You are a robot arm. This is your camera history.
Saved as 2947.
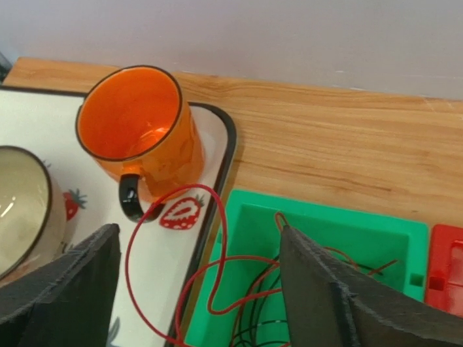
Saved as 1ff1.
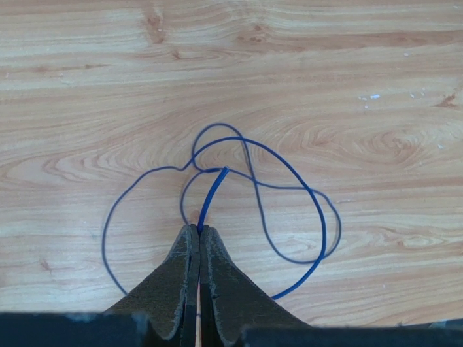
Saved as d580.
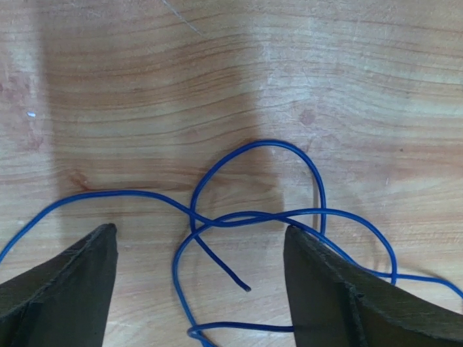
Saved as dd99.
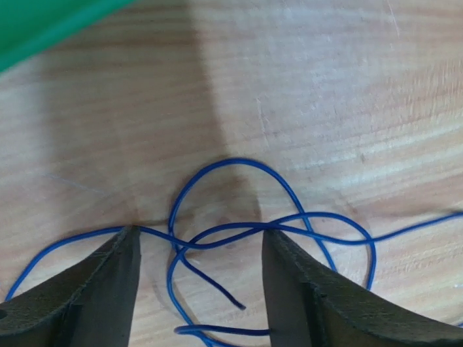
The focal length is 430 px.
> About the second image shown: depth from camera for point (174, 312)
2.9 inches
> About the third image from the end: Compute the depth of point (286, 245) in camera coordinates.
14.7 inches
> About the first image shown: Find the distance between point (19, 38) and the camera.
19.0 inches
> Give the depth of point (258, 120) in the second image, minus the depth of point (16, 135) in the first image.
-2.8 inches
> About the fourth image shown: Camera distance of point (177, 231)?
6.0 inches
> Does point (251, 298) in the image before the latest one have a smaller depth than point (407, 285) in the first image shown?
yes
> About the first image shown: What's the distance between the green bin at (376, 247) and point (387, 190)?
3.5 inches
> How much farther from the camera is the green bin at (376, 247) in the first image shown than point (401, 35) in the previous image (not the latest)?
5.2 inches
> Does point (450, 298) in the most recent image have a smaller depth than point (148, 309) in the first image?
yes
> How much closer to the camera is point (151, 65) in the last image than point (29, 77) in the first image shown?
14.7 inches
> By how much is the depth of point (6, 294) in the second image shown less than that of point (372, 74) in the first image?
2.0 inches
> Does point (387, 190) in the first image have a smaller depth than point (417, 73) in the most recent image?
no
